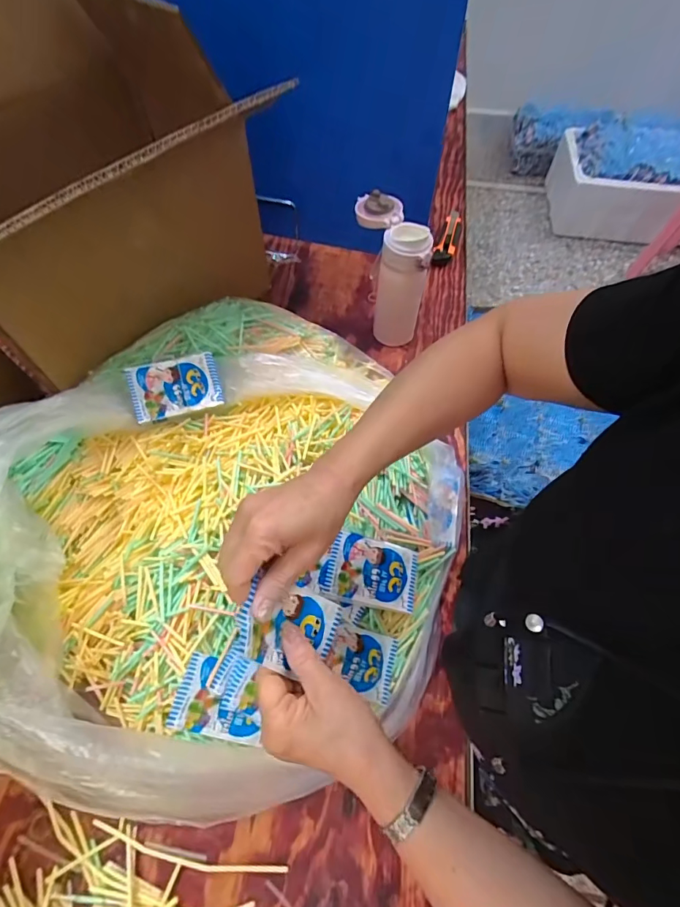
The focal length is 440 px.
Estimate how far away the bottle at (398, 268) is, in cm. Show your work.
Edge pixels: (378, 191), (402, 346)
True size ~ 23.8 cm
Apparent size = sqrt((402 - 378)**2 + (346 - 191)**2) = 157 px
Depth = focal length * true size / apparent size = 440 * 23.8 / 157 = 66.7 cm
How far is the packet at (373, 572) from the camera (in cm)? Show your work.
Edge pixels: (319, 561), (416, 580)
True size ~ 10.8 cm
Apparent size = sqrt((416 - 319)**2 + (580 - 561)**2) = 99 px
Depth = focal length * true size / apparent size = 440 * 10.8 / 99 = 48.0 cm
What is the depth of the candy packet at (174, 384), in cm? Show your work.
Edge pixels: (130, 398), (219, 377)
True size ~ 11.6 cm
Apparent size = sqrt((219 - 130)**2 + (398 - 377)**2) = 91 px
Depth = focal length * true size / apparent size = 440 * 11.6 / 91 = 56.1 cm
